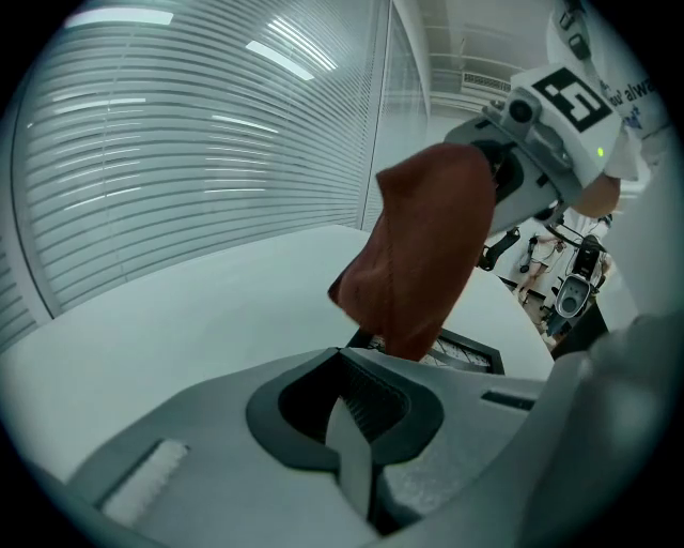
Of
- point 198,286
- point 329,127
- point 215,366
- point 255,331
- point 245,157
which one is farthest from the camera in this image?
point 329,127

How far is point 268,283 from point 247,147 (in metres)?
0.298

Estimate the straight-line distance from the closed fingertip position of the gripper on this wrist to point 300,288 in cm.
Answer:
12.9

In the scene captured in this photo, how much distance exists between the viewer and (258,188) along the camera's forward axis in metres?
0.327

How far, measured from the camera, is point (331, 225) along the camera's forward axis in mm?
597

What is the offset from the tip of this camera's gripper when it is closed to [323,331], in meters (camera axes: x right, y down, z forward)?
(-0.027, 0.008, 0.048)

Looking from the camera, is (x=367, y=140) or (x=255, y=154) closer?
(x=255, y=154)

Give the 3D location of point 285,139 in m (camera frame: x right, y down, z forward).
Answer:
(-0.140, -0.332, 0.328)

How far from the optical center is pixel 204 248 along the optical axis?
265mm

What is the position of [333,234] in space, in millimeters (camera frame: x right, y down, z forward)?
(-24, -111, 483)

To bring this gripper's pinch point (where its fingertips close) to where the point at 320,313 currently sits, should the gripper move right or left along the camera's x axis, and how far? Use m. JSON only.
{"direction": "left", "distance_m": 0.033}

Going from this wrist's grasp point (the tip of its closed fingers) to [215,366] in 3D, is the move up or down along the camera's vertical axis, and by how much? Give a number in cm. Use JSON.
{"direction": "down", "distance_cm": 2.3}

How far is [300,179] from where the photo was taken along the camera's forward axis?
1.390ft

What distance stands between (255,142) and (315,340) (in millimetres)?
403

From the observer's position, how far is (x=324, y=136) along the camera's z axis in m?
0.424

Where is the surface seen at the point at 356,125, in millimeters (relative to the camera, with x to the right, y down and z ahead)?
(60, -596, 526)

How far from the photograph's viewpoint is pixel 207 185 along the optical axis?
230mm

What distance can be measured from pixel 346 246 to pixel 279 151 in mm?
295

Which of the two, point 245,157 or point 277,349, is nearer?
point 277,349

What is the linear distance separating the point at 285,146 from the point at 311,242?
26.1cm

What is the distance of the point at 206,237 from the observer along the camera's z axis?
26.2 cm

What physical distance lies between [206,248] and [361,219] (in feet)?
2.502

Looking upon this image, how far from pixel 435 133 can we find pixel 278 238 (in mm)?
2974

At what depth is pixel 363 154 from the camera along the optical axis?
0.657m

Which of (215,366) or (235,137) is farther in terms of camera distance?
(235,137)

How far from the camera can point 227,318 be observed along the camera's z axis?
0.146 meters

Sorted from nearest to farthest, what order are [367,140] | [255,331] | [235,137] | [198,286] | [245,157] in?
1. [255,331]
2. [198,286]
3. [235,137]
4. [245,157]
5. [367,140]
